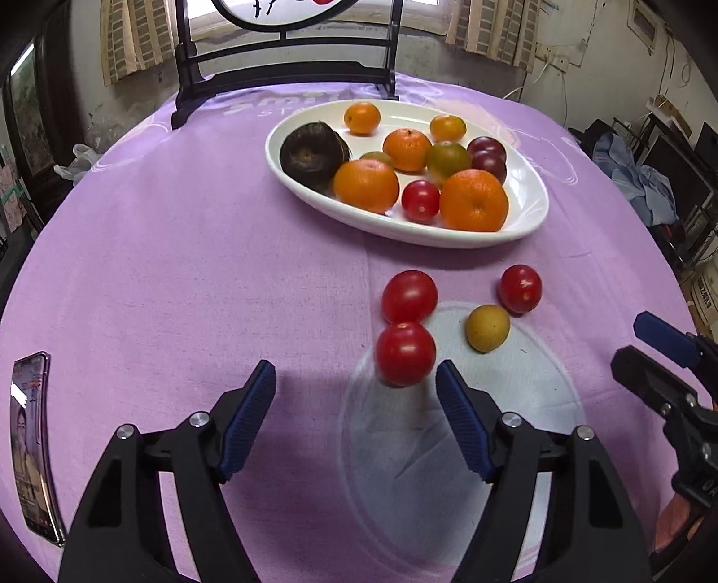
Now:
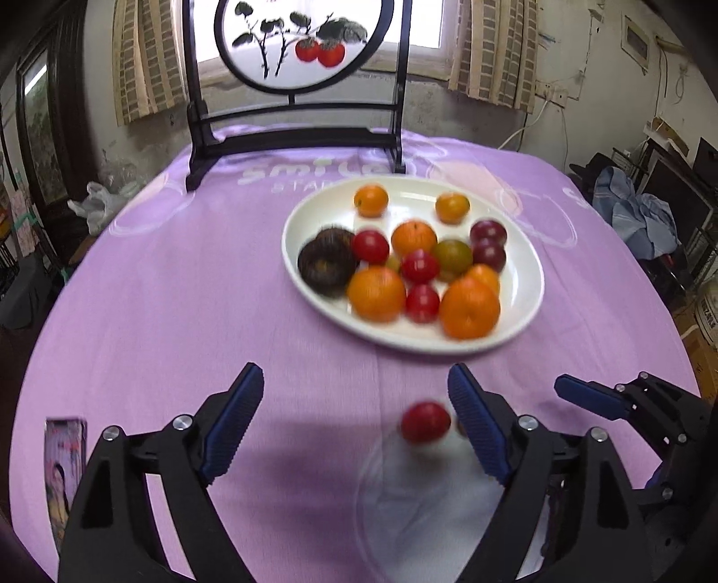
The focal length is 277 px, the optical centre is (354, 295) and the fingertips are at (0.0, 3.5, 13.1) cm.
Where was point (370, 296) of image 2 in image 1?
[359, 182]
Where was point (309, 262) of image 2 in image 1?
[292, 151]
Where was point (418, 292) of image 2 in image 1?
[414, 185]
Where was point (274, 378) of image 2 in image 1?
[248, 278]
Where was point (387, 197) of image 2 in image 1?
[379, 116]
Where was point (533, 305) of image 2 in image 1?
[539, 217]
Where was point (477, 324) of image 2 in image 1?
[485, 214]
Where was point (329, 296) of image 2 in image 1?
[314, 188]
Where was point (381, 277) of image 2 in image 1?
[371, 165]
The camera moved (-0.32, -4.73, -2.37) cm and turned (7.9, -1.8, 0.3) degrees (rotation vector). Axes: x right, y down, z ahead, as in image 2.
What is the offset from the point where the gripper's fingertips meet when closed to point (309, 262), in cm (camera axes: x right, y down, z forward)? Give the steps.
In image 1: (292, 151)
Lens distortion: too large to triangulate
Depth ≈ 20.0 cm
Right of the camera = (x - centre x) × depth / focal length = (309 - 354) × 20.0 / 277 = -3.2 cm
Down from the camera = (y - centre y) × depth / focal length = (262 - 295) × 20.0 / 277 = -2.4 cm
Offset = (right, down, depth) - fingertips = (-3.2, -2.4, 20.0) - (0.0, 3.5, 13.1) = (-3.2, -5.9, 6.9) cm
Between the fingers? no
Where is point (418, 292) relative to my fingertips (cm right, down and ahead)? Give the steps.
In image 1: (414, 185)
Lens distortion: too large to triangulate
Depth ≈ 20.2 cm
Right of the camera = (x - centre x) × depth / focal length = (418 - 354) × 20.2 / 277 = 4.7 cm
Down from the camera = (y - centre y) × depth / focal length = (292 - 295) × 20.2 / 277 = -0.2 cm
Offset = (right, down, depth) - fingertips = (4.7, -0.2, 20.2) - (0.0, 3.5, 13.1) = (4.7, -3.7, 7.1) cm
Between the fingers? no
